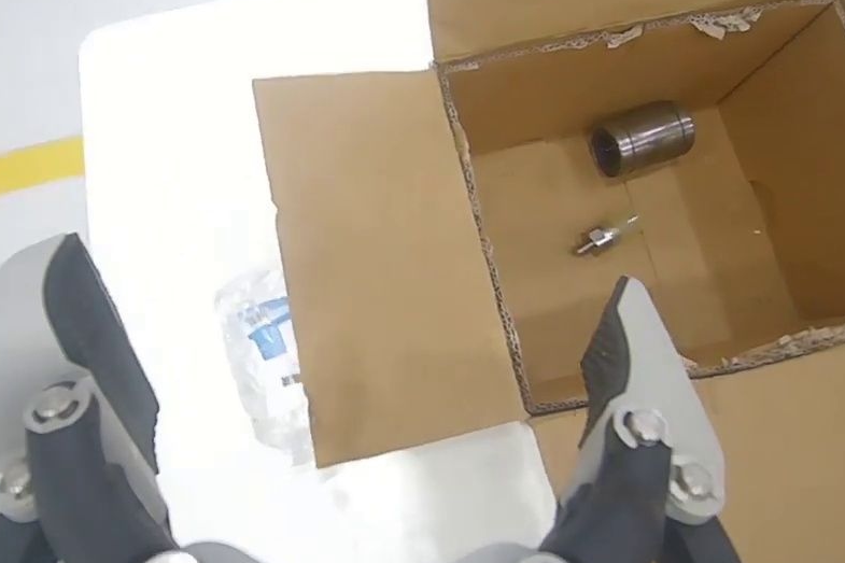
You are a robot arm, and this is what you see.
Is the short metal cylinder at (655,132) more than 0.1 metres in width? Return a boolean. False
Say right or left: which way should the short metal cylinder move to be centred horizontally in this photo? left
